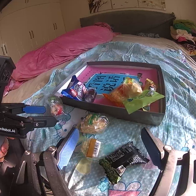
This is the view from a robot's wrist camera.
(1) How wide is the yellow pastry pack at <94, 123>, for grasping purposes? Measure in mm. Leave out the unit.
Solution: 50
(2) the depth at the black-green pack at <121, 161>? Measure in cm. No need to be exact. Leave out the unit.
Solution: 12
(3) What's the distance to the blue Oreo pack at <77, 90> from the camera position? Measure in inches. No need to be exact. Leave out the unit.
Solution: 9
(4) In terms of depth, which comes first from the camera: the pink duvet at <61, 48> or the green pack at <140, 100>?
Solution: green pack
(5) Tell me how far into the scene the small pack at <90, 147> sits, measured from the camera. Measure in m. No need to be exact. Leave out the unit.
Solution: 0.15
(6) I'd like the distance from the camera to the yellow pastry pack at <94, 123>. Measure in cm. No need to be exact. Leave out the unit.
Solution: 17
